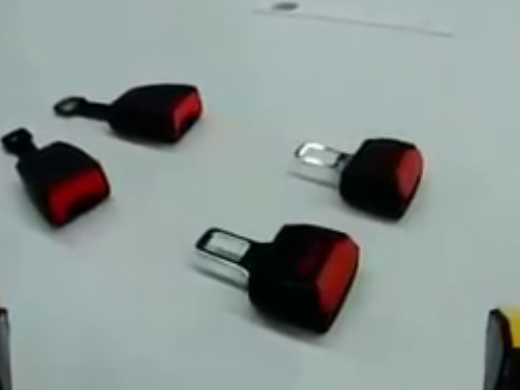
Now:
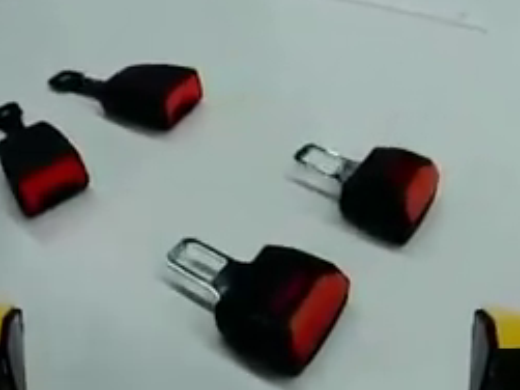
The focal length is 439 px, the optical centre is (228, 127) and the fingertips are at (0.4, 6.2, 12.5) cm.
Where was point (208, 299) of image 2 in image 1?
[237, 278]
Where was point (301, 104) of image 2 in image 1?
[291, 114]
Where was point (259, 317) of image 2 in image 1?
[290, 282]
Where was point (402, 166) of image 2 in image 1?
[391, 153]
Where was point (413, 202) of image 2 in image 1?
[403, 181]
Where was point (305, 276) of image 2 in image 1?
[322, 246]
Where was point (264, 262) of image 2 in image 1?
[284, 239]
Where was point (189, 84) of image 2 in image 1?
[190, 100]
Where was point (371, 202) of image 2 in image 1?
[367, 186]
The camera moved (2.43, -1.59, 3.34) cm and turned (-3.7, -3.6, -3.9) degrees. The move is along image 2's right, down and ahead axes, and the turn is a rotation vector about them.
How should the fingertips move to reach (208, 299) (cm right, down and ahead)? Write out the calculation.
In image 1: (237, 278)
Lens distortion: small
Corrected for the turn = (237, 278) rotated by (3.7, 3.6, 3.9) degrees = (255, 248)
Shift in y = 248 - 299 = -51 px
Pixels from centre = 248 - 127 = 121 px
Depth = (focal length * move down - pixels from centre * move ahead) / shift = (439 * (-1.59) - 121 * 3.34) / (-51) = (-698.01 - 404.14) / (-51) = -1102.15 / (-51) = 21.6 cm
Right of the camera ~ -1.1 cm
Down from the camera ~ 9.0 cm
From the fingertips = (right, down, depth) - fingertips = (-1.1, 9.0, 21.6) - (0.4, 6.2, 12.5) = (-1.5, 2.8, 9.1) cm
Is that point where the fingertips would close? no
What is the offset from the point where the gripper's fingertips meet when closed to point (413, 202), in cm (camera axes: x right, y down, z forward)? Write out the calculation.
In image 1: (403, 181)
Lens distortion: large, but it has little effect on this depth
Corrected for the turn = (403, 181) rotated by (3.7, 3.6, 3.9) degrees = (431, 166)
Shift in y = 166 - 202 = -36 px
Pixels from centre = 166 - 127 = 39 px
Depth = (focal length * move down - pixels from centre * move ahead) / shift = (439 * (-1.59) - 39 * 3.34) / (-36) = (-698.01 - 130.26) / (-36) = -828.27 / (-36) = 23.0 cm
Right of the camera ~ 10.4 cm
Down from the camera ~ 4.2 cm
From the fingertips = (right, down, depth) - fingertips = (10.4, 4.2, 23.0) - (0.4, 6.2, 12.5) = (10.0, -2.0, 10.5) cm
Is that point where the fingertips would close? no
